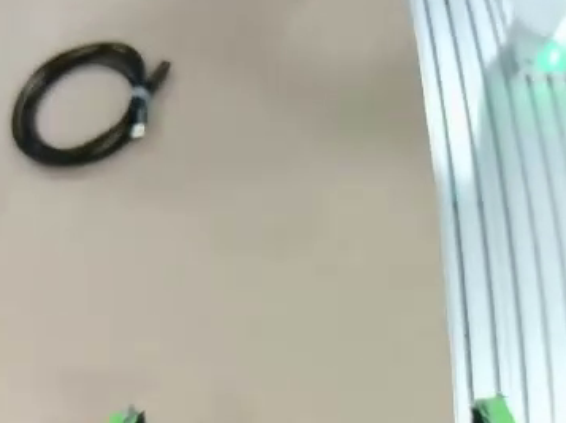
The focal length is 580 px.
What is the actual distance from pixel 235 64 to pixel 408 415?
0.370 m

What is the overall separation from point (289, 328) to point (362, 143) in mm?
180

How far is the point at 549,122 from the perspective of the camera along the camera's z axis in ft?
2.181

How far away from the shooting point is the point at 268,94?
0.548 m

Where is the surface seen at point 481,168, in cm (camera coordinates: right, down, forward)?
(23.3, -5.4, 65.1)

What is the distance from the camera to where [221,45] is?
0.578 meters

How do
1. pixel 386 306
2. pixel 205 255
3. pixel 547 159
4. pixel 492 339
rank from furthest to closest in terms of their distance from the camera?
pixel 547 159
pixel 492 339
pixel 205 255
pixel 386 306

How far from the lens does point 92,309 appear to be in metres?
0.485

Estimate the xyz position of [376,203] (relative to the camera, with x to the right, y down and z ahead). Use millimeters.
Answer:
(80, -7, 492)

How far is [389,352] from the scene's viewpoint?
0.443m

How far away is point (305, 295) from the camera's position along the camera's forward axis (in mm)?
468

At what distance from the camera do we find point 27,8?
646 millimetres

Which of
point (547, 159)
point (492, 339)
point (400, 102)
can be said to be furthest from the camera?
point (547, 159)

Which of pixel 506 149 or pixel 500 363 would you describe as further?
pixel 506 149

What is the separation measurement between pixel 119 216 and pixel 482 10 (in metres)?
0.563

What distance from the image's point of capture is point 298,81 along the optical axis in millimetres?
549

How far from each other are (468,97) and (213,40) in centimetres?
32.4

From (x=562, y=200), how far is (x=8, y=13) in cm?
71.8

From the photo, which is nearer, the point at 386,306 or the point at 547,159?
the point at 386,306

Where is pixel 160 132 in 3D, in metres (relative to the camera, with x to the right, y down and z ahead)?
(-0.118, -0.078, 0.545)

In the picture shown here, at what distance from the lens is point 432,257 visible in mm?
469

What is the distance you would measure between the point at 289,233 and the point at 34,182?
266 mm
